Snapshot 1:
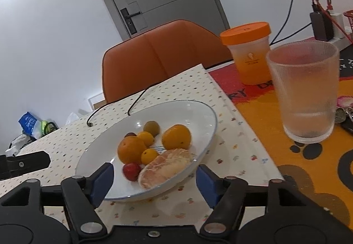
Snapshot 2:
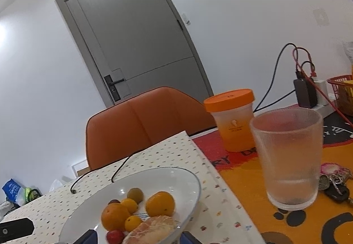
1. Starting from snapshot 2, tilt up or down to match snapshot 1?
Down
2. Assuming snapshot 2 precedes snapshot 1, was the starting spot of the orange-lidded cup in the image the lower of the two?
Yes
